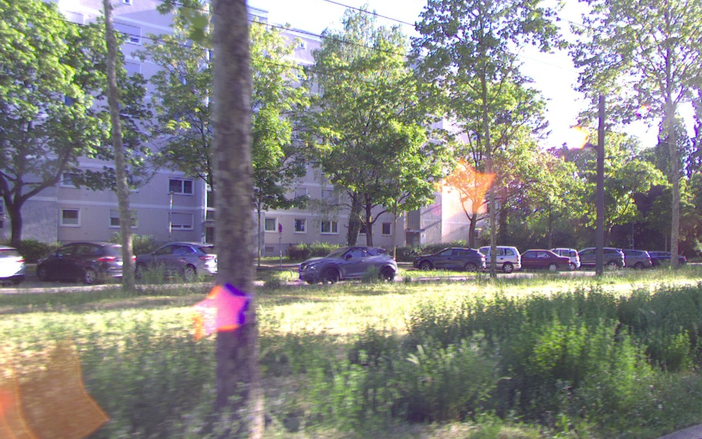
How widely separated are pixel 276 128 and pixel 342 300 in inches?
595

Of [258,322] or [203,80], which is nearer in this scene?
[203,80]

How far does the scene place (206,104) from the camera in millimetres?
2906

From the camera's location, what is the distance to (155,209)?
1547 inches

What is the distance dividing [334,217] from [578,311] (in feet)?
140

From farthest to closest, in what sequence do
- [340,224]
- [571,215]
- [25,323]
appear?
[571,215] > [340,224] > [25,323]

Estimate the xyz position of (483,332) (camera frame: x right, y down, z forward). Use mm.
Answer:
(1527, 1243, 5522)

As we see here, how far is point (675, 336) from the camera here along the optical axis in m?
5.07

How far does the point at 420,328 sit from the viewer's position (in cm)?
620

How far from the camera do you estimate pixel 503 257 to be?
30.9 m

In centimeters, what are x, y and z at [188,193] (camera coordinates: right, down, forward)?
(-1332, -206, 4060)

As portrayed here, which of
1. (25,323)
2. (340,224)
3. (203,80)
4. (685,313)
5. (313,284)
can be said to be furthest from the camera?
(340,224)

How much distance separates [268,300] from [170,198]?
105ft

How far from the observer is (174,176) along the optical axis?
4030cm

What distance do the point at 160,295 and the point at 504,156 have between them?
100 ft

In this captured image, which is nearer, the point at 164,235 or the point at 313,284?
the point at 313,284

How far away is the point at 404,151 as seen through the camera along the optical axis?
89.9ft

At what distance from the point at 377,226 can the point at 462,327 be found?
146 feet

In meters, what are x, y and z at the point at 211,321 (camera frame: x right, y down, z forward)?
(-2.23, 1.57, 7.85)

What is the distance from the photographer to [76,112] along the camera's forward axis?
24932 mm

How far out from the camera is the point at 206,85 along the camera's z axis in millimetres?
2894

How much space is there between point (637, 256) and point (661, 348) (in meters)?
37.9

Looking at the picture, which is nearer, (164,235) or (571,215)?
(164,235)
